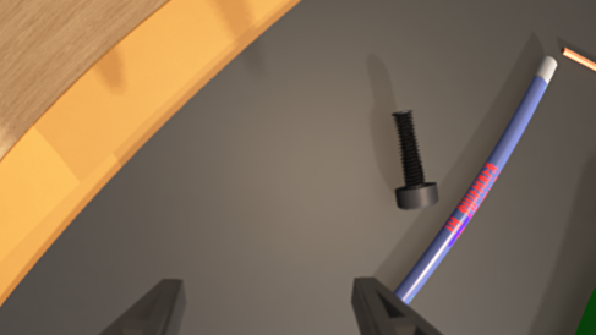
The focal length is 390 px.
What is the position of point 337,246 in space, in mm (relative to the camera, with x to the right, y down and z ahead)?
(14, 28, 134)

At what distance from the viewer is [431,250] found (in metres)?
0.13

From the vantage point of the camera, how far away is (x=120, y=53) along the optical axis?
12.4 centimetres

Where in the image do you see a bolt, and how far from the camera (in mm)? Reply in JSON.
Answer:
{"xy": [414, 177], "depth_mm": 128}

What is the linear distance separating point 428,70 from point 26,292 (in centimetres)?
17.8

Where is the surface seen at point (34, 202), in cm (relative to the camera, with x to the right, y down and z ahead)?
(-9.7, 1.3, 11.9)

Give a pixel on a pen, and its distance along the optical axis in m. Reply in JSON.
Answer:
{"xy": [477, 185], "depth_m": 0.136}

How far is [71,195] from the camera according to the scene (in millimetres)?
121

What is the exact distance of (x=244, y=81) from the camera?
129 millimetres

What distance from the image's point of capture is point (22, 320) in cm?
11.6

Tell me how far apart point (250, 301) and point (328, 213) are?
0.04 m

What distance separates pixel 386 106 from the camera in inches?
5.39

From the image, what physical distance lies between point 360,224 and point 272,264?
0.03 m

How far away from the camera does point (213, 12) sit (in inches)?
5.07

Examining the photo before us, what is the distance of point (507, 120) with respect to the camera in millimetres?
145
